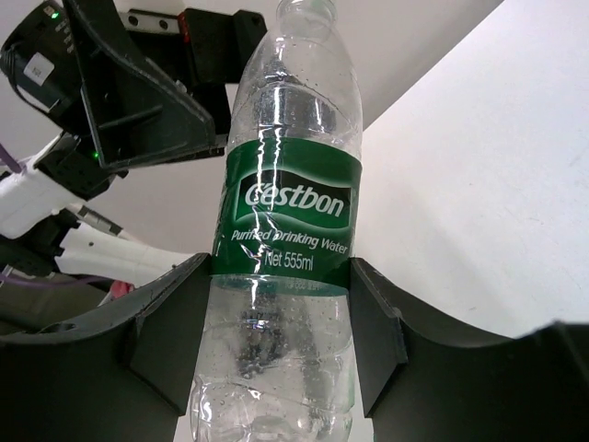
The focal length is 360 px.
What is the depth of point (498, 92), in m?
0.523
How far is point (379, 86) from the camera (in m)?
0.731
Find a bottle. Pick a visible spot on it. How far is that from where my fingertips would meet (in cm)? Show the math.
Where the fingertips would meet: at (279, 266), depth ≈ 14.9 cm
Bottle: at (274, 372), depth ≈ 13.0 cm
Ahead = object depth - fingertip depth = 13.0 - 14.9 = -1.9 cm
Right of the fingertips ≈ -0.1 cm
Down from the fingertips ≈ 3.6 cm
Distance = √(ahead² + right² + down²) = √((-1.9)² + (-0.1)² + 3.6²) = 4.1 cm
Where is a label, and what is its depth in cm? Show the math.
Location: (289, 207)
Opposite edges: (280, 276), (294, 139)
Size in pixels = √((294 - 280)² + (276 - 139)²) = 138 px
Actual size ≈ 5.5 cm
Distance from the camera = focal length · actual size / size in pixels = 360 · 5.5 / 138 = 14.3 cm
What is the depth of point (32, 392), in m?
0.052
